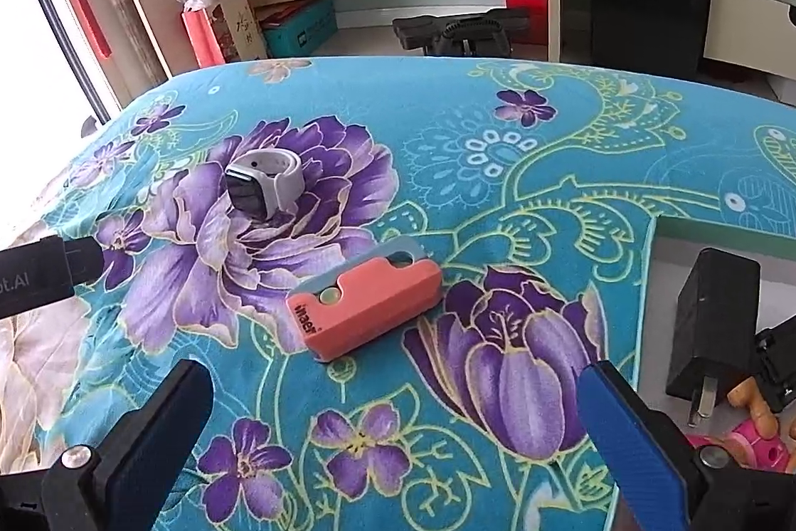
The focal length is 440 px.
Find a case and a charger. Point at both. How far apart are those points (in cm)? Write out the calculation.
Case: at (363, 301), depth ≈ 19.1 cm
Charger: at (708, 327), depth ≈ 12.6 cm
Gap across the image ≈ 12.8 cm
Depth gap = 19.1 − 12.6 = 6.5 cm
Distance = √(gap across the image² + depth gap²) = √(12.8² + 6.5²) = 14.4 cm
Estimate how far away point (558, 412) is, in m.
0.159
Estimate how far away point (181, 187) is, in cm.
30.6
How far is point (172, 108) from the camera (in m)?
0.419
